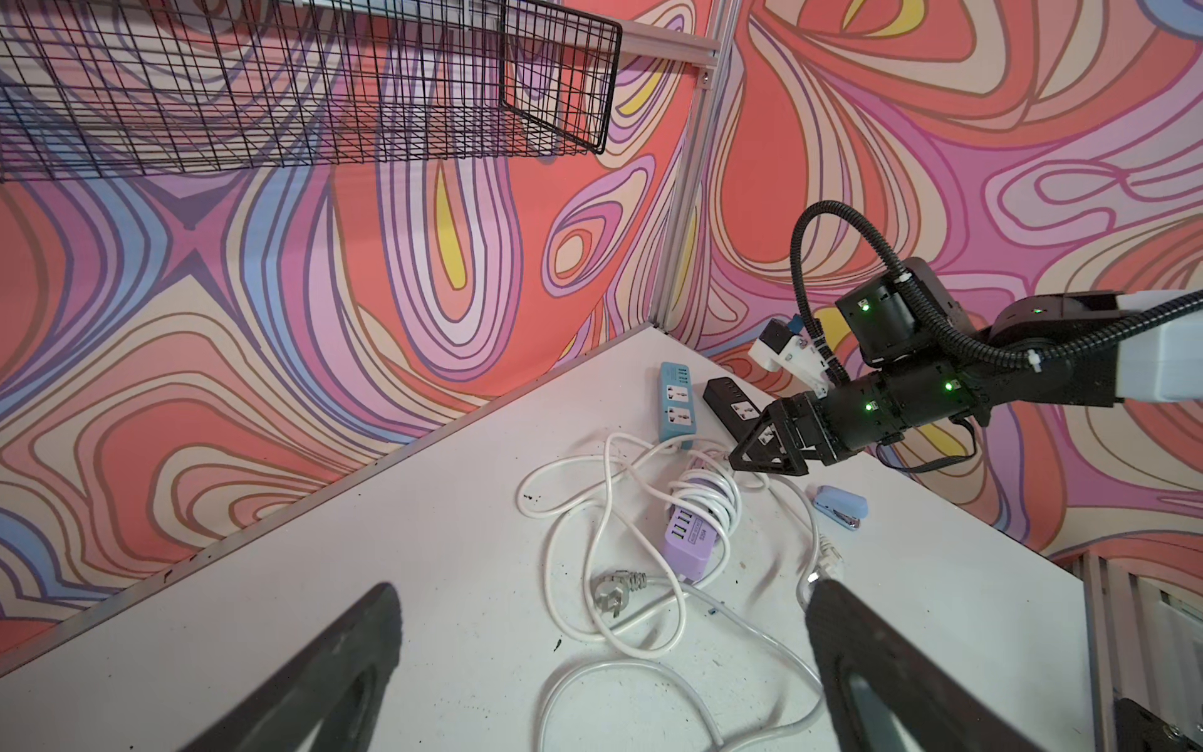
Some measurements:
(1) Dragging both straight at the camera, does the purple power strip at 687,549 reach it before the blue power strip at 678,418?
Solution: Yes
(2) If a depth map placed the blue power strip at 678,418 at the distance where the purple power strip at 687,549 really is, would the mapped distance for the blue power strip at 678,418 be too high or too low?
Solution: Too low
